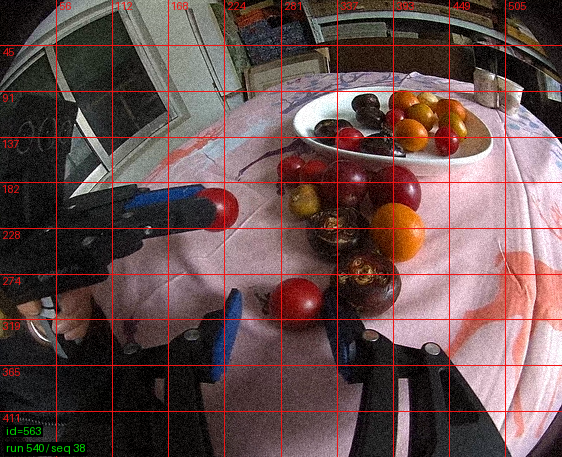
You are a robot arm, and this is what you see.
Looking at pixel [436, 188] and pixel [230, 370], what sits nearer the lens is pixel [230, 370].
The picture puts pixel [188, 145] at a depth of 41.2 cm.
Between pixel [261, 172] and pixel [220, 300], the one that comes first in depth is pixel [220, 300].
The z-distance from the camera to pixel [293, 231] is 17.3 cm.
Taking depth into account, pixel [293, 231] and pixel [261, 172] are 11.4 cm apart.
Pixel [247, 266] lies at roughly 16.3 cm from the camera.
